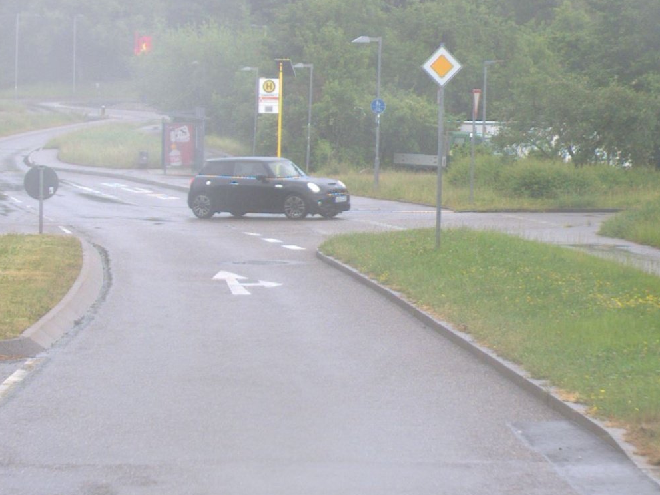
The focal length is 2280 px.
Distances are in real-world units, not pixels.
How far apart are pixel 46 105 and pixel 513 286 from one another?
24.0 ft

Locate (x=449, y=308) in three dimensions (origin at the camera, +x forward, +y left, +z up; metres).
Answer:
(23.74, -1.24, -0.63)

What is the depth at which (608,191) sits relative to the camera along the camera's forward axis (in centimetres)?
5717

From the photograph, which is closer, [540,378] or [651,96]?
[540,378]

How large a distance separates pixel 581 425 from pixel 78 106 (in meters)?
7.09

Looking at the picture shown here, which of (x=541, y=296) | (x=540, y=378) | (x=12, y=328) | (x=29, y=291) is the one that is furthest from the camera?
(x=29, y=291)

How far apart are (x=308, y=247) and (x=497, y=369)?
70.1 ft

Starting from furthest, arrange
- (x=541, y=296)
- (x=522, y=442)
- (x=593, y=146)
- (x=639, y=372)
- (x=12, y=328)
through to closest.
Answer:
1. (x=593, y=146)
2. (x=541, y=296)
3. (x=12, y=328)
4. (x=639, y=372)
5. (x=522, y=442)

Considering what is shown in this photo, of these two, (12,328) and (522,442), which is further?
(12,328)

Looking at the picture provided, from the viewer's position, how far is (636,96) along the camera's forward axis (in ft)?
196

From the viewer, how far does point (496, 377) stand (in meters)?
17.7

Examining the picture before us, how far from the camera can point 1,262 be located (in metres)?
31.4

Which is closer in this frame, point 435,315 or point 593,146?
point 435,315

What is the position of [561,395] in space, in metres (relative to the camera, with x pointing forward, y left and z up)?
(15.22, -1.54, -0.98)

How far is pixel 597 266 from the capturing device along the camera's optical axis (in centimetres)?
2718

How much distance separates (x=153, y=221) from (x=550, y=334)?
358cm

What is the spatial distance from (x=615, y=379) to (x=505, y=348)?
11.4 feet

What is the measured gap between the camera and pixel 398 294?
1106 inches

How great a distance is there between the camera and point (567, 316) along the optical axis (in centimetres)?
2090

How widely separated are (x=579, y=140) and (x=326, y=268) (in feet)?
91.7

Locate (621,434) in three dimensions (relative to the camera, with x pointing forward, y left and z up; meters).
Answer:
(13.07, -1.67, -1.07)

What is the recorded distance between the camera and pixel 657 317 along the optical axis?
19789 mm

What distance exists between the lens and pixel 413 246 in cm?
3432
